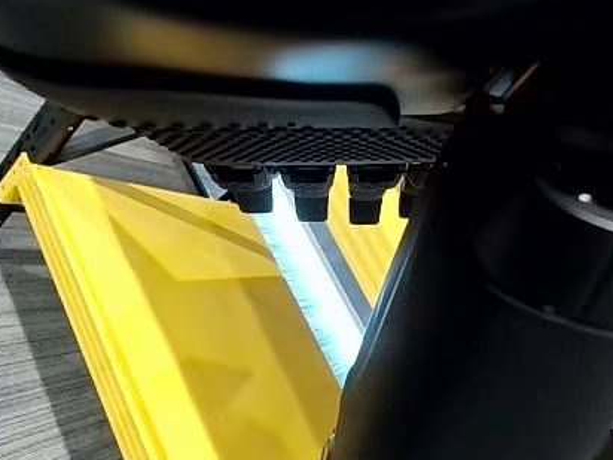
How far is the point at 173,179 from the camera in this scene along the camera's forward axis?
1.170 metres

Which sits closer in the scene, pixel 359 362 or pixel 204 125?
pixel 204 125

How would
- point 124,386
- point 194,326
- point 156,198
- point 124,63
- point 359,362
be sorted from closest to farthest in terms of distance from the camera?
point 124,63, point 359,362, point 124,386, point 194,326, point 156,198

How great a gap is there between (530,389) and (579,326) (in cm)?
1.5

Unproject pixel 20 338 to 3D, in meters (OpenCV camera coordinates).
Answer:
(-0.432, 0.166, 0.716)

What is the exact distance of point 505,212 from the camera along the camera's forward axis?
2.89 inches

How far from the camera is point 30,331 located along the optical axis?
2.405 feet

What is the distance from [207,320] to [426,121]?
27.20 inches

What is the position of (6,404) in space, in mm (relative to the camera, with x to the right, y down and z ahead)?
(-416, 243, 654)

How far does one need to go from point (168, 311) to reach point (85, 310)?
112mm

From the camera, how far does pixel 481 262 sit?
0.253ft

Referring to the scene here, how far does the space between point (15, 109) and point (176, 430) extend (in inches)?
30.06

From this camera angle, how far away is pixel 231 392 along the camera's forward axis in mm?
673

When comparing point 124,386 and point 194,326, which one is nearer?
point 124,386

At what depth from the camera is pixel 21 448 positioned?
636 millimetres

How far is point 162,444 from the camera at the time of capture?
0.554 meters

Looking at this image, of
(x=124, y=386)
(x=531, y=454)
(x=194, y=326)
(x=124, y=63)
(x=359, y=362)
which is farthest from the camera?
(x=194, y=326)

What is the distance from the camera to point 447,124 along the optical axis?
0.081m

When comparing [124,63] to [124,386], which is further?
[124,386]

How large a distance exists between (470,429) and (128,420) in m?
0.564

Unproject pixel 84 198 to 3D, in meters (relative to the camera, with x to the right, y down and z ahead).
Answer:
(-0.326, -0.045, 0.698)

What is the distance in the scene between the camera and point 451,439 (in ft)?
0.291
